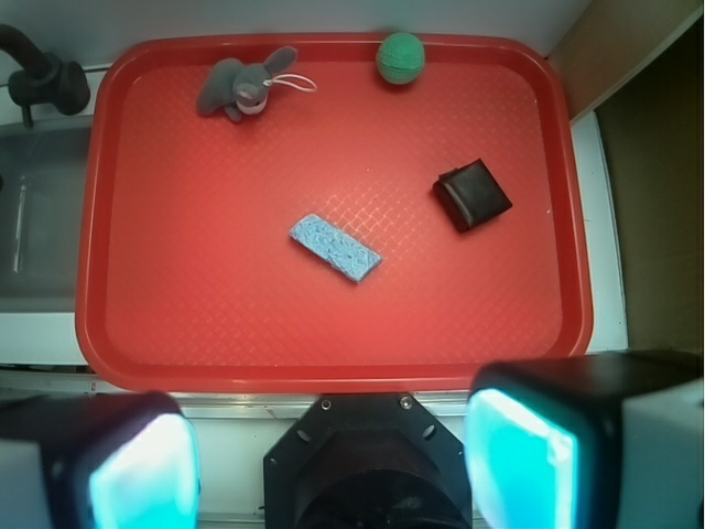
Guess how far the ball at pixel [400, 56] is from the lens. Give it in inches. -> 12.0
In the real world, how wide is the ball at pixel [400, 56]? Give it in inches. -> 1.6
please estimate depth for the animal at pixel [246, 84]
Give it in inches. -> 11.2
